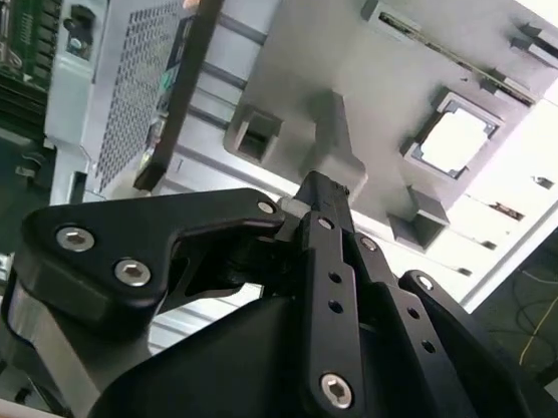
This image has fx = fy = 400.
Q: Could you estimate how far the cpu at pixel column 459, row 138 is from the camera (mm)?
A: 320 mm
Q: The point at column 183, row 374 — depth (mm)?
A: 63 mm
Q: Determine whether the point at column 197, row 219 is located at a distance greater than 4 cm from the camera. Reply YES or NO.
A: YES
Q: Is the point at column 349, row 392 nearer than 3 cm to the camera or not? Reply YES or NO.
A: NO
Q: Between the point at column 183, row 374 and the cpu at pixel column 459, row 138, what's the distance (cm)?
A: 31.6 cm
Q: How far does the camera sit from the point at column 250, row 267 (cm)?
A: 11.8 cm
